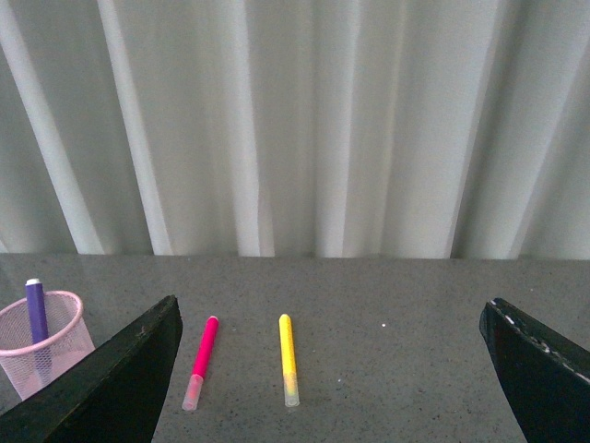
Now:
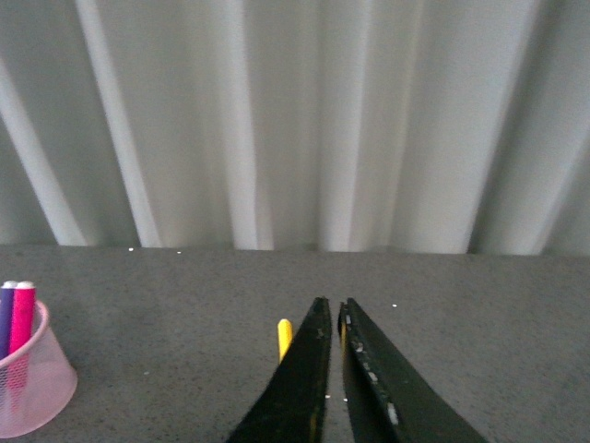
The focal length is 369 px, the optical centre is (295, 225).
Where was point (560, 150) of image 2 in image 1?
[526, 164]
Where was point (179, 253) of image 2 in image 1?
[189, 259]
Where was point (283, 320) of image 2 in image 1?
[283, 315]
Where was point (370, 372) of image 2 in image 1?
on the gripper
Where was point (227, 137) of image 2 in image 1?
[233, 155]
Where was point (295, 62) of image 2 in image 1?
[293, 89]
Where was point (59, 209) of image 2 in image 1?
[81, 219]
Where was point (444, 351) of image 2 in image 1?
[426, 340]
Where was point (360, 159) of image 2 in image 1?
[351, 173]
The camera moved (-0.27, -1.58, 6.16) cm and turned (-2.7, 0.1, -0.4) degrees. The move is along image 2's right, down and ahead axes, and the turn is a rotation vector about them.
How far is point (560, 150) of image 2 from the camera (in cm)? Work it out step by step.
In image 1: (526, 164)
Lens distortion: small
Without the rotation = (526, 164) rotated by (2.7, -0.1, 0.4) degrees = (528, 148)
Parallax in x = 528 - 560 = -32 px
Pixels from centre = 528 - 295 = 233 px
Depth = (focal length · move right - pixels from centre · move ahead) / parallax = (369 · (-0.27) - 233 · 6.16) / (-32) = (-99.63 - 1435.28) / (-32) = -1534.91 / (-32) = 48.0 cm
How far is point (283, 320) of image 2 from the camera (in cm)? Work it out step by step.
In image 1: (283, 315)
Lens distortion: small
Without the rotation = (283, 315) rotated by (2.7, -0.1, 0.4) degrees = (282, 297)
Parallax in y = 297 - 320 = -23 px
Pixels from centre = 297 - 225 = 72 px
Depth = (focal length · move down - pixels from centre · move ahead) / parallax = (369 · (-1.58) - 72 · 6.16) / (-23) = (-583.02 - 443.52) / (-23) = -1026.54 / (-23) = 44.6 cm
